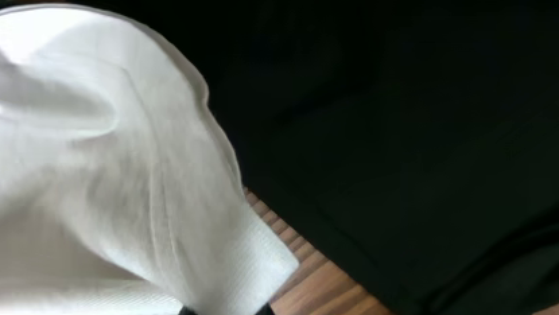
<question>I wonder if the spot at <492, 174> is further away from the camera than the spot at <256, 39>.</question>
<answer>yes</answer>
<question>How far into the scene is the spot at <415, 236>, counting from the camera? Answer in inches. Roughly is fine. Write numbers in words.</question>
<answer>ten inches</answer>
<question>Estimate how far the spot at <256, 39> lies from the spot at <540, 101> in the physical scene. Answer in inches. Roughly is fine. Write numbers in words.</question>
<answer>six inches</answer>
<question>Estimate how far from the lens the spot at <294, 160> is. Answer in inches. Roughly is fine. Write numbers in words.</question>
<answer>nine inches</answer>
<question>Please estimate how far the spot at <294, 160> lies from the spot at <512, 37>. Answer in inches. Roughly is fine. Write numbers in words.</question>
<answer>five inches</answer>
